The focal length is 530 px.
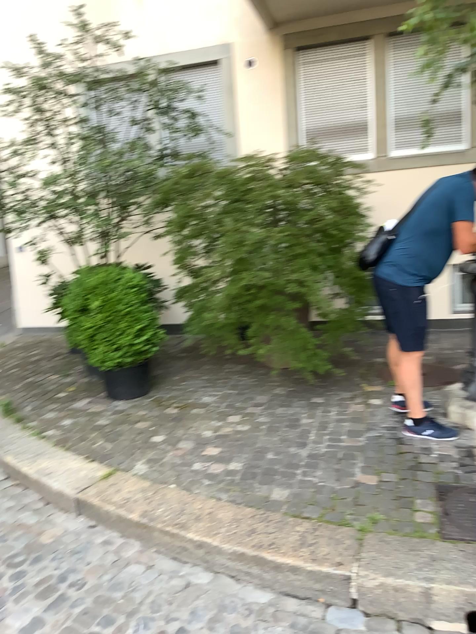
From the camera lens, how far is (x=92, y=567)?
2.41 meters

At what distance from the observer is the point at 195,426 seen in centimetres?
363

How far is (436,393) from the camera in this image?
3881mm

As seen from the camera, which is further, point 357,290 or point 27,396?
point 27,396

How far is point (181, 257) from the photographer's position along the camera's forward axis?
4.47m

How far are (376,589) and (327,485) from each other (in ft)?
2.22

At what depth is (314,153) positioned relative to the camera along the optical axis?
4.28 metres

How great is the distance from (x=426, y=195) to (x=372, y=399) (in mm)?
1562

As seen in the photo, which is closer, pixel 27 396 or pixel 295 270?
pixel 295 270

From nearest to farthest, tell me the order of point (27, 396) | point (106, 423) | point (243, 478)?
point (243, 478) < point (106, 423) < point (27, 396)

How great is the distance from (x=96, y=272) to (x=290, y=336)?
5.29ft

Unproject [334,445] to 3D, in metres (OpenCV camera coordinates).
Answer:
(0.57, 0.78, 3.17)

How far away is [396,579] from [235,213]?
8.97ft

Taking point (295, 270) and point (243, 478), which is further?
point (295, 270)

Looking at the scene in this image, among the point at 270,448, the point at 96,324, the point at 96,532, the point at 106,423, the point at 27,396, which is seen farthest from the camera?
the point at 27,396

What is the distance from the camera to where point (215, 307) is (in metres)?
4.29

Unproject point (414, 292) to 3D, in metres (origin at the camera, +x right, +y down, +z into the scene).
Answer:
(0.98, -0.13, 2.97)

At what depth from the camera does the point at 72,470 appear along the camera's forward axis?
3102 mm

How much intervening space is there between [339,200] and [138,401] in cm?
223

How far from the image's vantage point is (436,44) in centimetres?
239

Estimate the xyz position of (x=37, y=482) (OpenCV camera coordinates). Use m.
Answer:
(-1.19, 0.99, 3.12)

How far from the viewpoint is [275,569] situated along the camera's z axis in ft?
7.43

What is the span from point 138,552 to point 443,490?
4.95 feet
